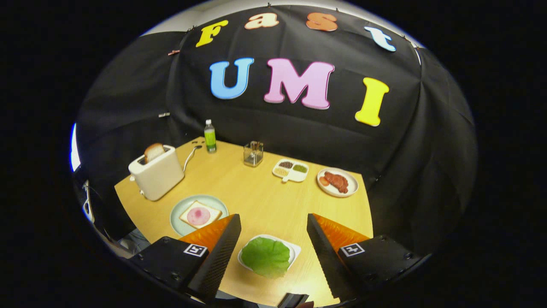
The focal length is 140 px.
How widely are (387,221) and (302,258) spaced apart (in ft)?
2.20

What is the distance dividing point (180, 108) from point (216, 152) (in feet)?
2.12

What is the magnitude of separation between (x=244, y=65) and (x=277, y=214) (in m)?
0.88

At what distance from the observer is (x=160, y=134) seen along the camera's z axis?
0.86 m

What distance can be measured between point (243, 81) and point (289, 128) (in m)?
0.43

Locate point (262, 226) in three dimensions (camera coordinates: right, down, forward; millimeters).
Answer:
(-45, 232, 382)

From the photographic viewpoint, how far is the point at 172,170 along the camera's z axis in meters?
0.44

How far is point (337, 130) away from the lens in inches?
27.37

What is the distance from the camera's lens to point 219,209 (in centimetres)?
39.7

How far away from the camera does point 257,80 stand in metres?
0.66

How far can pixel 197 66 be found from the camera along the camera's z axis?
67.2 centimetres

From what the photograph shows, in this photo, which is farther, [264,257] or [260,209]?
[260,209]

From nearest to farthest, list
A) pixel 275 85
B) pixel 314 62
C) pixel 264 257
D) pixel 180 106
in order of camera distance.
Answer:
pixel 264 257
pixel 314 62
pixel 275 85
pixel 180 106

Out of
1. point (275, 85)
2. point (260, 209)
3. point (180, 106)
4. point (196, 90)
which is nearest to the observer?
point (260, 209)

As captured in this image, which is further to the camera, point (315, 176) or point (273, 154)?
point (273, 154)

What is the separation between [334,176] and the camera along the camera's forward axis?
593 millimetres

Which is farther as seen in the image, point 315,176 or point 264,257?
point 315,176

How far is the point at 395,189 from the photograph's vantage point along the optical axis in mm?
589

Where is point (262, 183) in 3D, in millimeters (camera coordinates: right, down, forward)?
(-63, 114, 569)

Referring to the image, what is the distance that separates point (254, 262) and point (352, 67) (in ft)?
3.13

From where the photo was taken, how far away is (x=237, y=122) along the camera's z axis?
84.5 cm

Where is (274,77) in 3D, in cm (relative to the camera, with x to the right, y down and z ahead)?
(-1.8, -50.3, 62.9)

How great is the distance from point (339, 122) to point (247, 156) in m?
0.52
